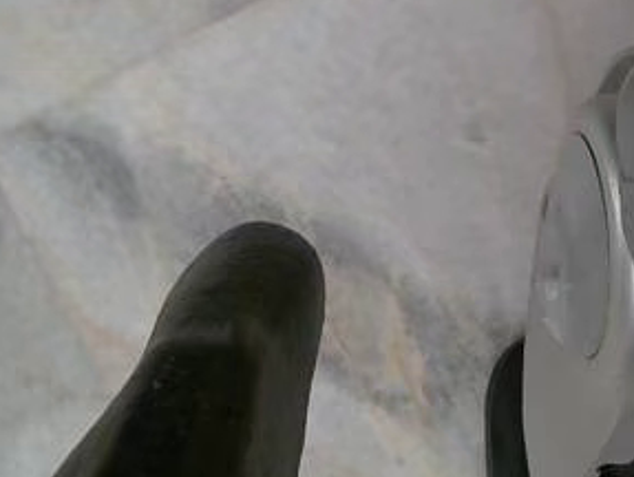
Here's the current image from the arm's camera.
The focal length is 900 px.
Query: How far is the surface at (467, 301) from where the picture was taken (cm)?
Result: approx. 54.6 cm
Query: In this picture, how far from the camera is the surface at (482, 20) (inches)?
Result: approx. 21.3 in
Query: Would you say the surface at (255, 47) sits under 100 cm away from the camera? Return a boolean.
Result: true
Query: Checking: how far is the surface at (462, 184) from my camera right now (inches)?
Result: approx. 21.5 in
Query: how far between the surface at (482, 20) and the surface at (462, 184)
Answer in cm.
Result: approx. 10.1 cm
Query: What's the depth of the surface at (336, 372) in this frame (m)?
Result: approx. 0.561 m
